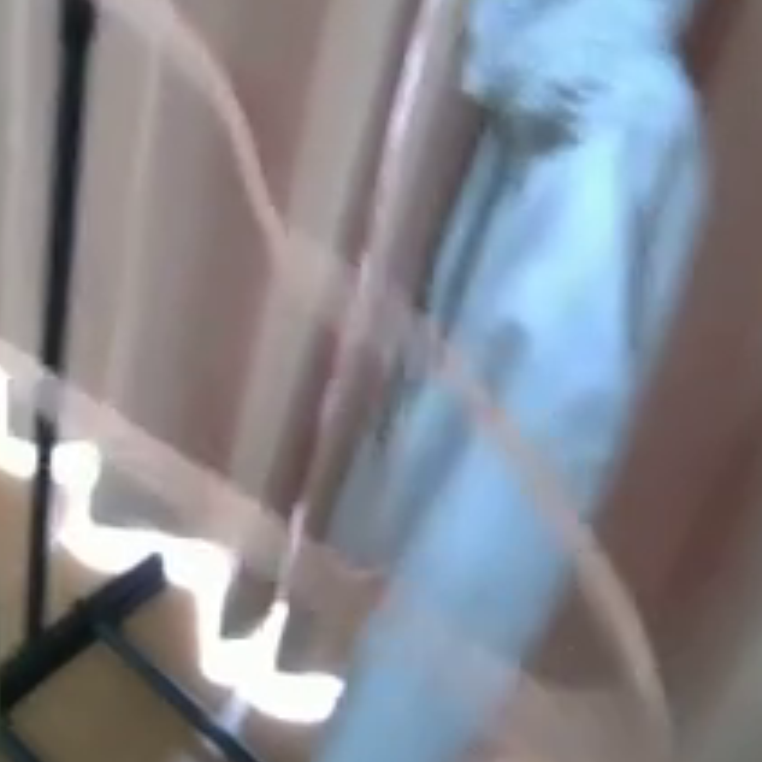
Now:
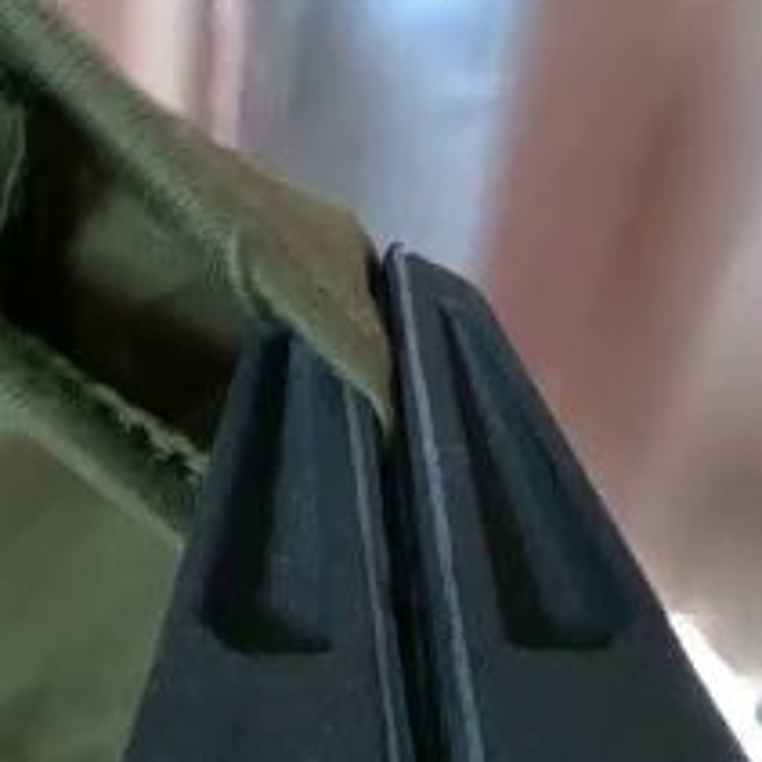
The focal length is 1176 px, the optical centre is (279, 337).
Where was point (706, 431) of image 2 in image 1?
[752, 742]
